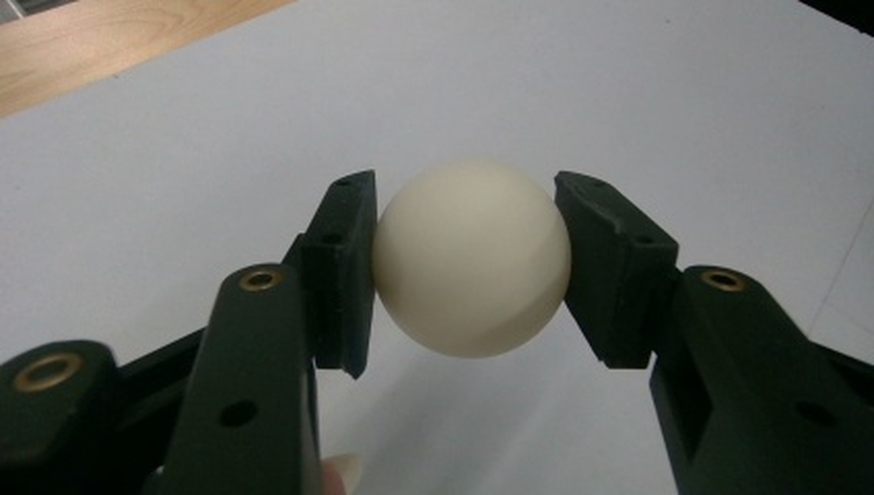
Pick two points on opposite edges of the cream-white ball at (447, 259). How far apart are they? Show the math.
True size ≈ 4.4 cm
Endpoints: (374, 259), (569, 259)
Apparent size = 569 - 374 = 195 px
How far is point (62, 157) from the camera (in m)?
0.18
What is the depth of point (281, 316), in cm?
6.9
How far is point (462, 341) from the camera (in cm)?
9.5
